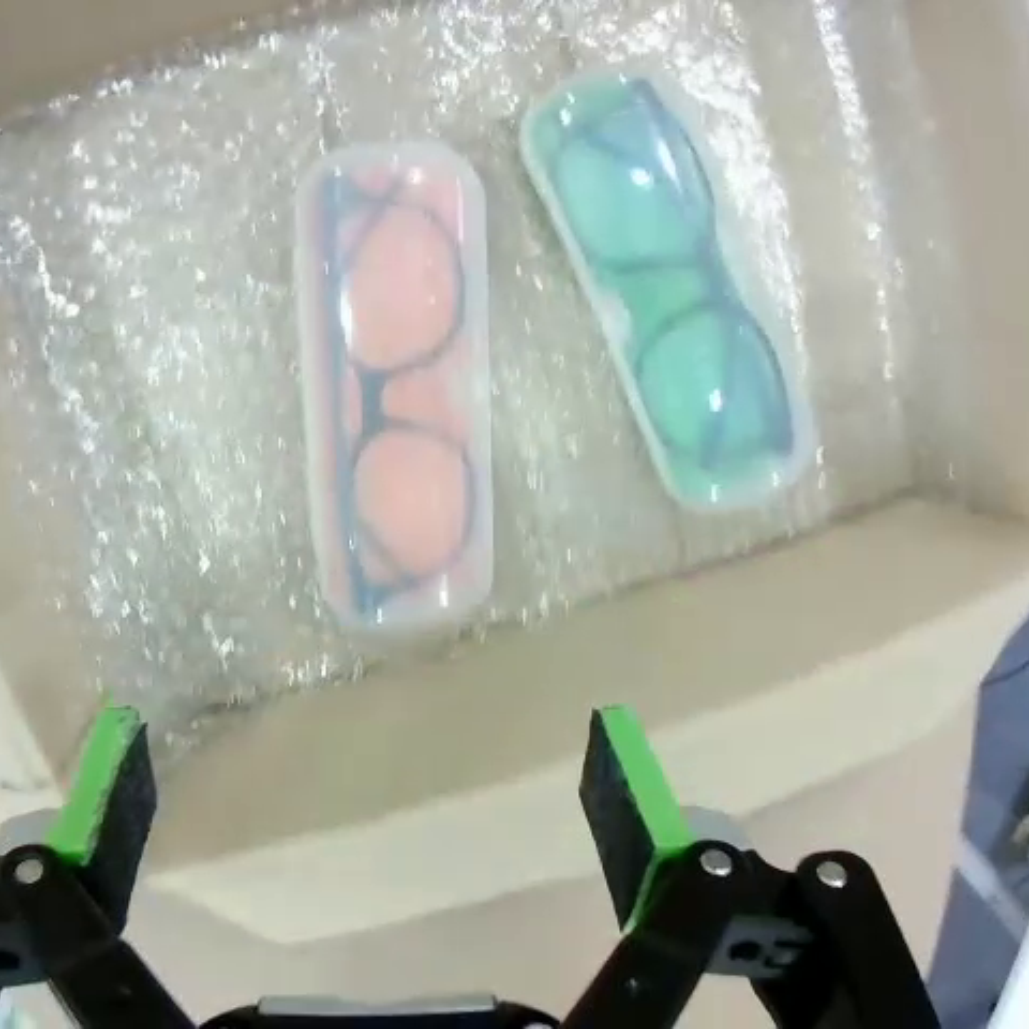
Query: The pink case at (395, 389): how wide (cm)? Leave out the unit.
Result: 6.5
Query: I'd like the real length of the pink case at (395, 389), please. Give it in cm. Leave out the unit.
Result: 17.9
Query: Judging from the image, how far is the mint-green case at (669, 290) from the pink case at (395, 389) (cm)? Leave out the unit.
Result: 10.1
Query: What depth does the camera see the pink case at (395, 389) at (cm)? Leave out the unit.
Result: 27.0
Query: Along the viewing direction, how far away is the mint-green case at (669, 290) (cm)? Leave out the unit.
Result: 24.3
